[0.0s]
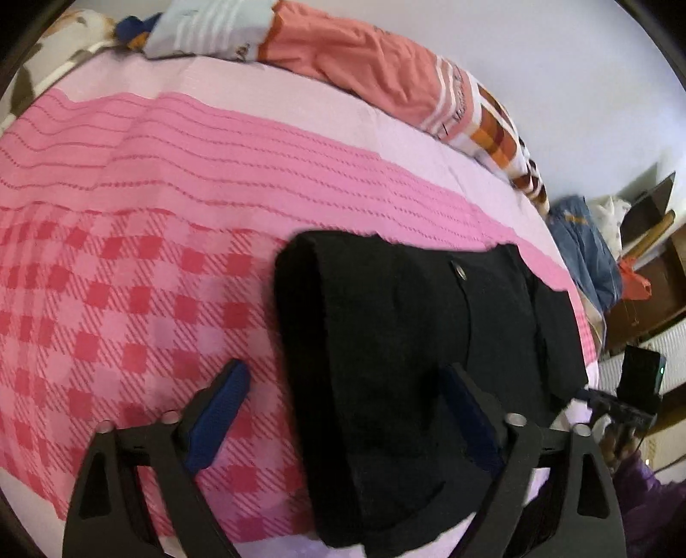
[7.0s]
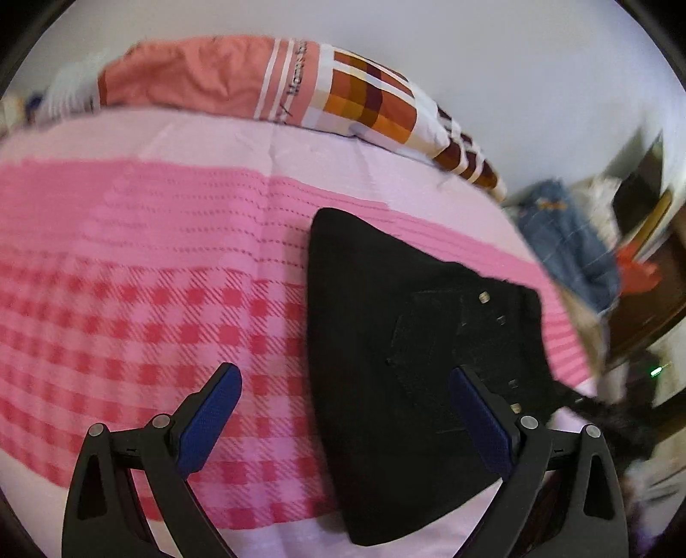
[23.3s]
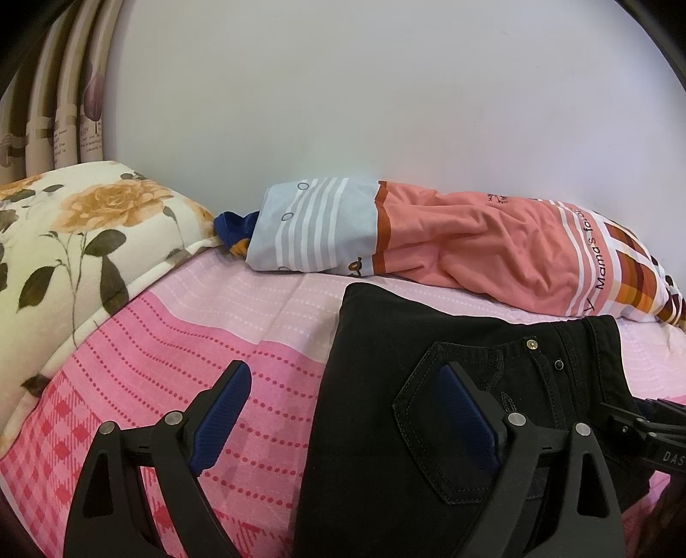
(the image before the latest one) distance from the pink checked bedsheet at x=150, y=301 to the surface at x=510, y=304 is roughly 31.4 centimeters
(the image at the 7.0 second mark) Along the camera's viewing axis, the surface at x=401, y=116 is 36.2 centimeters out.
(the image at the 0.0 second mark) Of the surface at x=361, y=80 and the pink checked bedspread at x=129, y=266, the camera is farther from the surface at x=361, y=80.
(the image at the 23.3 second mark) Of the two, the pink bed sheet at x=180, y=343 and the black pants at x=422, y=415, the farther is the pink bed sheet.
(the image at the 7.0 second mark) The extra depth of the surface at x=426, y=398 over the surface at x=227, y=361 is 2.1 centimeters.
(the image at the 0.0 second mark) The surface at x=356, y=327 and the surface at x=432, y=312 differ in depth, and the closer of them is the surface at x=356, y=327.
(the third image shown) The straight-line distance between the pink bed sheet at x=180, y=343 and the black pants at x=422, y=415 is 20.4 centimeters.
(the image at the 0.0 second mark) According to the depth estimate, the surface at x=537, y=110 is 43.8 centimeters from the camera.
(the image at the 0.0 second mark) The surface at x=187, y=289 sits 11.4 centimeters from the camera.
